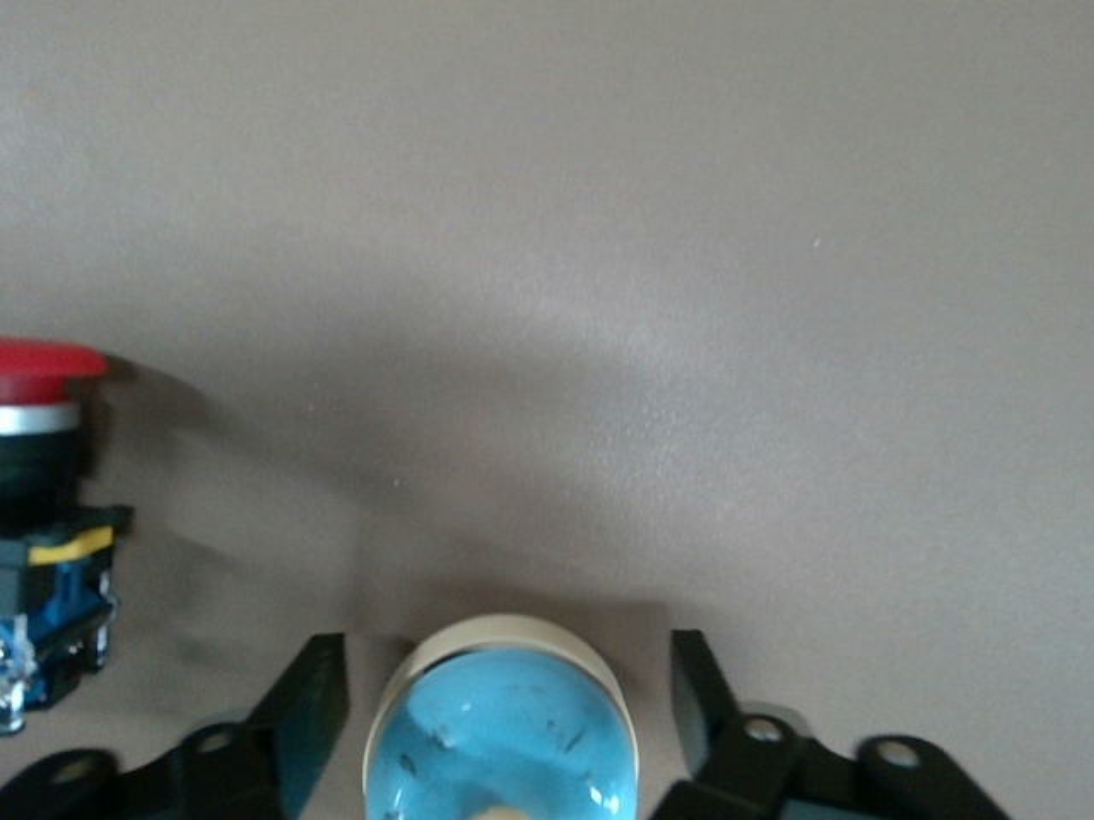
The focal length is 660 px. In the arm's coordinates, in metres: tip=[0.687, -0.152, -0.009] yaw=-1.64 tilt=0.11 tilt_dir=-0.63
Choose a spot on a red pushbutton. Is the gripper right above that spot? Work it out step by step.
Red pushbutton: pixel (36, 368)
Spot straight below the gripper: (507, 653)
Offset right in the image ~ -0.089 m
Offset up in the image ~ 0.071 m
Image right, in the arm's axes = (cos(yaw), sin(yaw)) = (cos(-1.64), sin(-1.64)) = (-0.069, -0.998)
Image up, in the arm's axes = (-sin(yaw), cos(yaw)) = (0.998, -0.069)
Move = offset right * image right + offset up * image up = -0.089 * (-0.069, -0.998) + 0.071 * (0.998, -0.069) = (0.077, 0.084) m
Goal = tip + move = (0.687, -0.152) + (0.077, 0.084) = (0.764, -0.068) m
Length of the move = sqrt(0.077**2 + 0.084**2) = 0.114 m
Lined up (within 0.02 m)? 0.114 >= 0.02, so no
